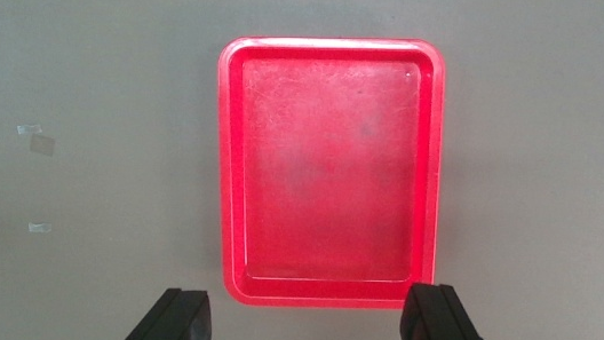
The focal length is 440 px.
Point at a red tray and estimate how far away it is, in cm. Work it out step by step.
Position in the image: (331, 121)
Opposite edges: (328, 305), (331, 39)
Size in pixels = sqrt((331 - 328)^2 + (305 - 39)^2) = 266 px
Real size ≈ 33.0 cm
Depth = focal length * real size / size in pixels = 440 * 33.0 / 266 = 54.6 cm
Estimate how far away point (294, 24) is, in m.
0.535
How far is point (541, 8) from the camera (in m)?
0.526
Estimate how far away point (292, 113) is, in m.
0.552
